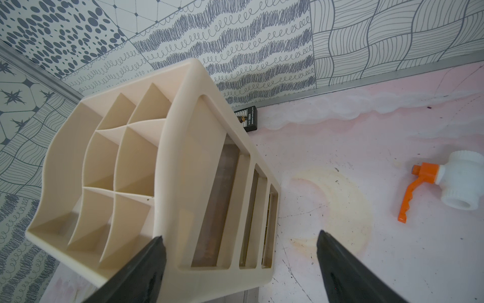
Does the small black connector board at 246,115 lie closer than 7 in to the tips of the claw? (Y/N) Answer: N
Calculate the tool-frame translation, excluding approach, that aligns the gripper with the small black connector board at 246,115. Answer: 0.6 in right, 1.8 in down
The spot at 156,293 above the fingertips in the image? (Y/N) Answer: N
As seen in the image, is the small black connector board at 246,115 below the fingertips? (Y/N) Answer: N
